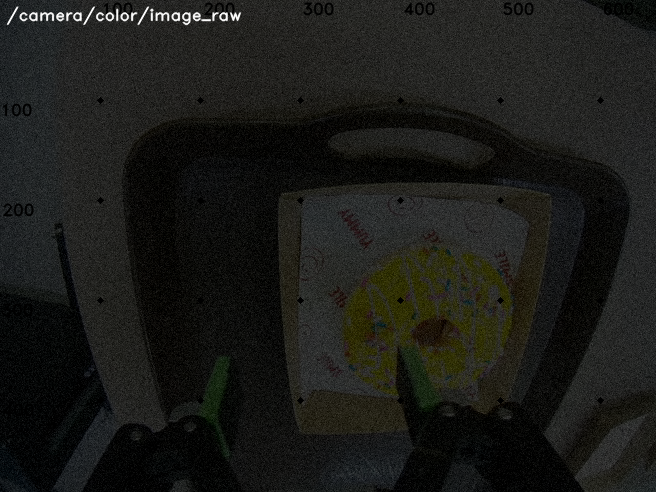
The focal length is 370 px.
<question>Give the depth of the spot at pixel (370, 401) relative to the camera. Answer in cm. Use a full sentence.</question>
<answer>The picture puts the spot at pixel (370, 401) at a depth of 22.5 centimetres.</answer>
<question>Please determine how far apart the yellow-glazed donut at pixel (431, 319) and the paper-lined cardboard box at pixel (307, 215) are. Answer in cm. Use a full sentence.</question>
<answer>The distance separating the yellow-glazed donut at pixel (431, 319) and the paper-lined cardboard box at pixel (307, 215) is roughly 8.1 centimetres.</answer>
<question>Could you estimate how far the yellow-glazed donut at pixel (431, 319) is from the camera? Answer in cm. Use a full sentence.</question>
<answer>The yellow-glazed donut at pixel (431, 319) is at a depth of 18.1 centimetres.</answer>
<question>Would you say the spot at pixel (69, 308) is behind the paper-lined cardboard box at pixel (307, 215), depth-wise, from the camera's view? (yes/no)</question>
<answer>yes</answer>
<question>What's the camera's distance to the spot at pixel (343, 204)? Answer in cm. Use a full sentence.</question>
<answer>The spot at pixel (343, 204) is at a depth of 18.4 centimetres.</answer>
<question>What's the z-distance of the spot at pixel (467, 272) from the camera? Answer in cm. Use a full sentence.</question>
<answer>In camera coordinates, the spot at pixel (467, 272) has a depth of 17.5 centimetres.</answer>
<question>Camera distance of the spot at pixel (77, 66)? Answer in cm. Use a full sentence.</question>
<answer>The distance from the camera to the spot at pixel (77, 66) is 16.7 centimetres.</answer>
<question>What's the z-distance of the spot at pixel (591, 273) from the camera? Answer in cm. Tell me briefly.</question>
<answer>The depth of the spot at pixel (591, 273) is 19.9 centimetres.</answer>
